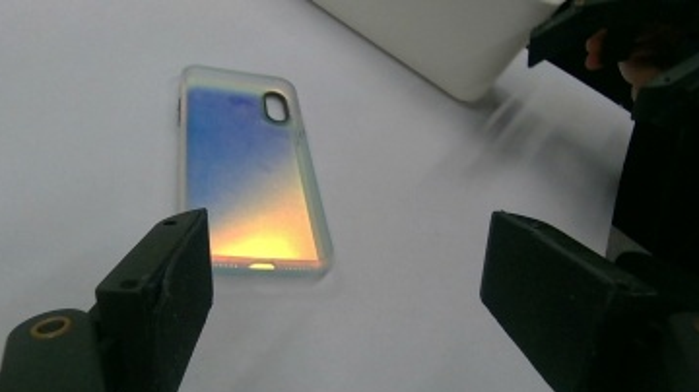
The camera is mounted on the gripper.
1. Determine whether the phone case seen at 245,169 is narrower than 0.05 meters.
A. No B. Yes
A
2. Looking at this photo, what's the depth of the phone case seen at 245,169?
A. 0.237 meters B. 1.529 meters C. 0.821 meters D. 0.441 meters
A
